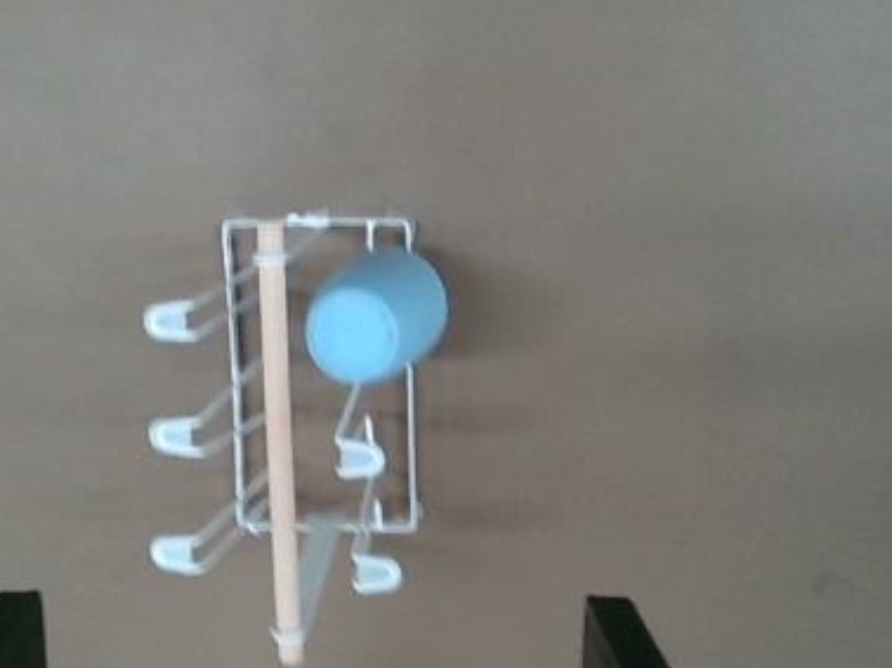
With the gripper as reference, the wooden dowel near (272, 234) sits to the left.
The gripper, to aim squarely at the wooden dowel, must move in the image up.
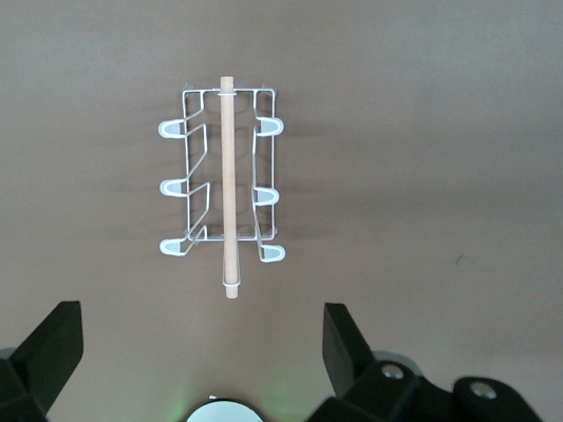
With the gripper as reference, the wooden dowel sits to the right.
